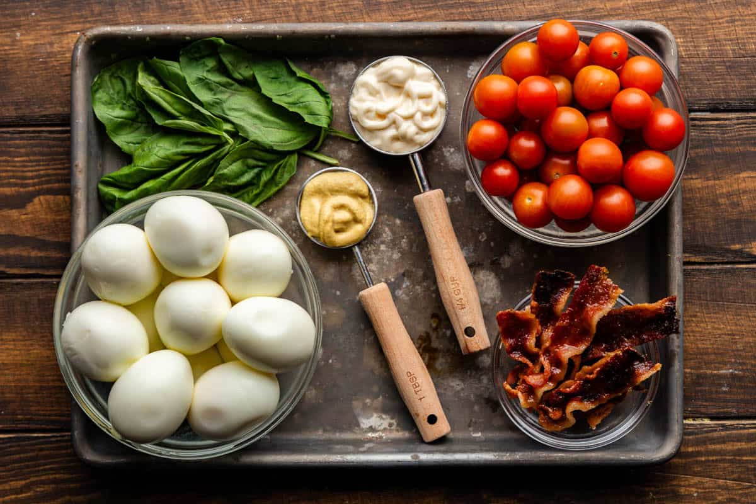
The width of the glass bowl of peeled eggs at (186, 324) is 5 inches.
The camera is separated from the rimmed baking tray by 20 inches.
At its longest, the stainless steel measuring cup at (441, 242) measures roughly 7 inches.
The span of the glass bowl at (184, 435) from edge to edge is 5 inches.
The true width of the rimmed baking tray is 13 inches.
